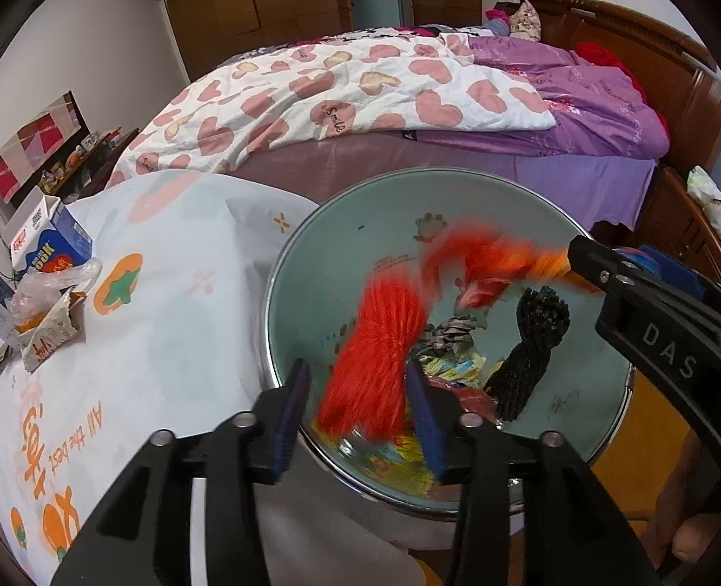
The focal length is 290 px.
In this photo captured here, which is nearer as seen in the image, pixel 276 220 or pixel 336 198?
pixel 336 198

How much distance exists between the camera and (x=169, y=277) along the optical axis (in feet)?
0.49

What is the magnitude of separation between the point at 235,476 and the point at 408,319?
0.10 m

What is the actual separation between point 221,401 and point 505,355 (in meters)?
0.28

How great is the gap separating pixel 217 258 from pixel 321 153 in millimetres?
543

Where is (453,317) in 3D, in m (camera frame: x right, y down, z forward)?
(0.109, 0.028, 0.324)

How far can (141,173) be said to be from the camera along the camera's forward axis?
0.61 metres

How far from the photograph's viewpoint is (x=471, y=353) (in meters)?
0.31

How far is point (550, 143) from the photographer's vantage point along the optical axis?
53.0cm

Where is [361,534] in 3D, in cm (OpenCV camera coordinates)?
(0.1, 12.4, 10.9)

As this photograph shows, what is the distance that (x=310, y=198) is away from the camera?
690mm

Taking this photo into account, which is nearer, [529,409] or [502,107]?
[529,409]

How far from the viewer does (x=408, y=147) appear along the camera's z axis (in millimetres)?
594

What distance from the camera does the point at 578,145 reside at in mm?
509

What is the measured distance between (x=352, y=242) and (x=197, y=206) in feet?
0.42

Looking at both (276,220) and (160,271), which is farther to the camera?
(276,220)

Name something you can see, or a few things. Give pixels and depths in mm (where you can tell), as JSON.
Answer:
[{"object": "counter", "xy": [170, 316], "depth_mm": 133}, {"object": "milk carton", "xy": [45, 250]}, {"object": "red foam net", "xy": [375, 357]}, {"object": "black net", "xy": [528, 348]}, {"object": "metal basin", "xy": [310, 250], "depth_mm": 188}]

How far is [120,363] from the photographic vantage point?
0.12 m
